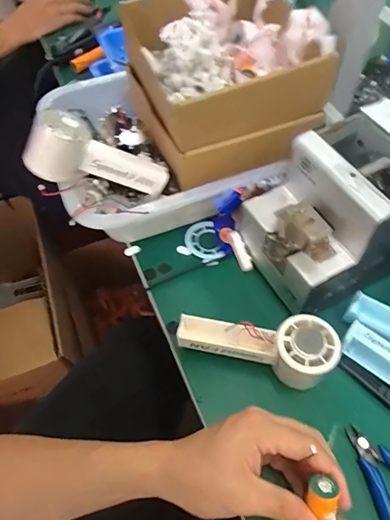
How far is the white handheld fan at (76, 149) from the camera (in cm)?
47.1
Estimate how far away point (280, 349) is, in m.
0.388
